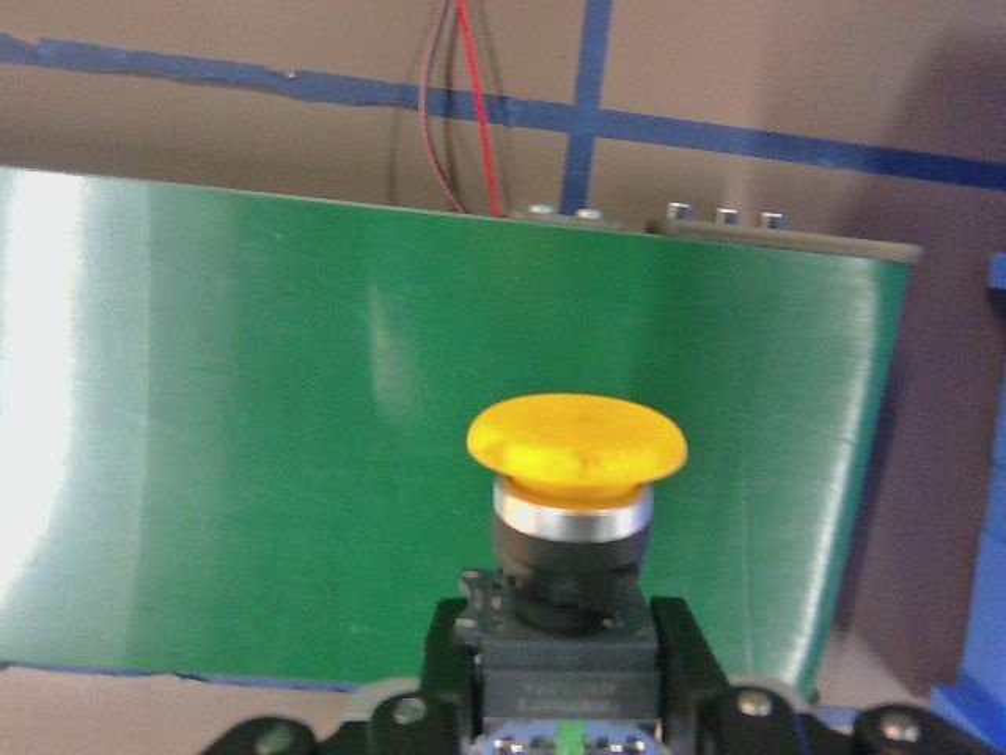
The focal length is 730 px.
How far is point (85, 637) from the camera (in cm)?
22.2
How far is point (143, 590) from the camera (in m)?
0.220
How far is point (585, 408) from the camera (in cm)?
15.8
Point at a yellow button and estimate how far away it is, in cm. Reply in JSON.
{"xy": [585, 449], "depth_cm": 13.6}
